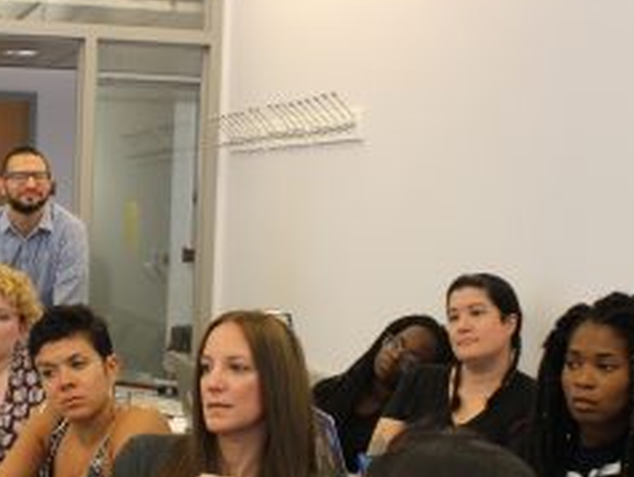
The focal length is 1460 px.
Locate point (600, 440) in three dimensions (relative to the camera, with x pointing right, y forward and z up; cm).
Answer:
(64, 343, -46)

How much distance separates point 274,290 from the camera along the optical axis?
20.4 feet

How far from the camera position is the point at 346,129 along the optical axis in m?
5.47

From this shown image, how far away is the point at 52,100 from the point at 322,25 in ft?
16.9

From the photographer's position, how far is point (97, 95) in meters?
6.92

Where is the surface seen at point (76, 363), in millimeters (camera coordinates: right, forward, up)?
(-560, 3365, -290)

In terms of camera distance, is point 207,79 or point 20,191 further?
point 207,79

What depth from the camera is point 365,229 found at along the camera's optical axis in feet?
17.3

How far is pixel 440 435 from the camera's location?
4.95 feet

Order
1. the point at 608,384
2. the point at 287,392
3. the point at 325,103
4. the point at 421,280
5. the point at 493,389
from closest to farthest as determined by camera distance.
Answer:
1. the point at 287,392
2. the point at 608,384
3. the point at 493,389
4. the point at 421,280
5. the point at 325,103

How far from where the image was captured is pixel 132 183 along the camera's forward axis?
23.2ft

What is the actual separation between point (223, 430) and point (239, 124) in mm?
4104

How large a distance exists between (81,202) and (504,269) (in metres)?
3.12

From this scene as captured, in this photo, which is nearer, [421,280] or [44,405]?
[44,405]

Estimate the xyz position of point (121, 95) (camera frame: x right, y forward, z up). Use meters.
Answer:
(-0.94, 6.99, 0.69)

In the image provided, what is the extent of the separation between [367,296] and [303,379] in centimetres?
251

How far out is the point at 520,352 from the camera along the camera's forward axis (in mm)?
4219

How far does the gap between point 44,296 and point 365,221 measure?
140 cm

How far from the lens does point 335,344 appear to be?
550cm

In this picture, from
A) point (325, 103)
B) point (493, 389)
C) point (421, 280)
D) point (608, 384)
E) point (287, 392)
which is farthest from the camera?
point (325, 103)

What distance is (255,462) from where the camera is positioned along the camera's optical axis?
272 centimetres

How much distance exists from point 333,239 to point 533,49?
1538 mm

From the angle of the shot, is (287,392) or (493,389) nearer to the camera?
(287,392)
